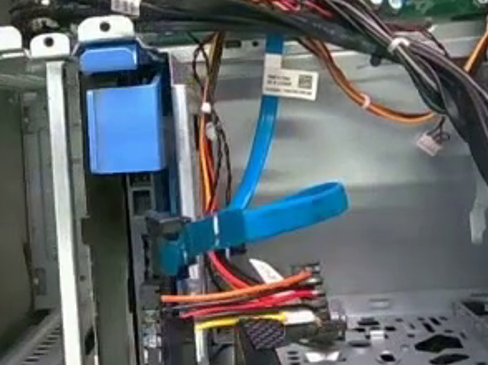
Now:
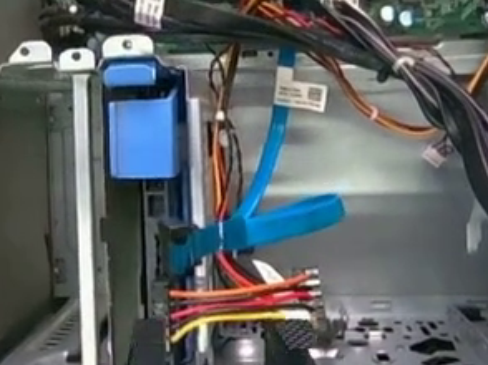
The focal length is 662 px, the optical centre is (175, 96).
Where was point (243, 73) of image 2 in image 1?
[227, 65]
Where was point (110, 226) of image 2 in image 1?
[92, 228]
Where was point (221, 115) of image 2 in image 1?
[207, 107]
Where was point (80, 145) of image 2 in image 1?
[56, 139]
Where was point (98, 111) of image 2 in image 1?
[75, 104]
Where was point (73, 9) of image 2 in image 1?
[46, 2]
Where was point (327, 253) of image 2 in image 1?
[324, 250]
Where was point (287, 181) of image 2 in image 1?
[278, 178]
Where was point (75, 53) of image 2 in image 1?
[47, 39]
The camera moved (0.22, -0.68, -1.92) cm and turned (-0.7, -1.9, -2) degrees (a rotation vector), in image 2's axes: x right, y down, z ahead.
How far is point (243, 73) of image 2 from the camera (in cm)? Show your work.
In image 1: (227, 65)
Lens distortion: small
Without the rotation = (227, 65) rotated by (0.7, 1.9, 2) degrees = (250, 59)
Shift in y = 59 − 73 = -14 px
Pixels from centre = 59 − 96 = -37 px
Depth = (focal length × move down − pixels from centre × move ahead) / shift = (662 × (-0.68) − (-37) × (-1.92)) / (-14) = (-450.16 − 71.04) / (-14) = -521.2 / (-14) = 37.2 cm
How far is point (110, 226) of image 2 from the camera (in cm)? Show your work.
In image 1: (92, 228)
Lens distortion: small
Without the rotation = (92, 228) rotated by (0.7, 1.9, 2) degrees = (110, 217)
Shift in y = 217 − 226 = -9 px, too small to triangulate
Depth ≈ 22.7 cm
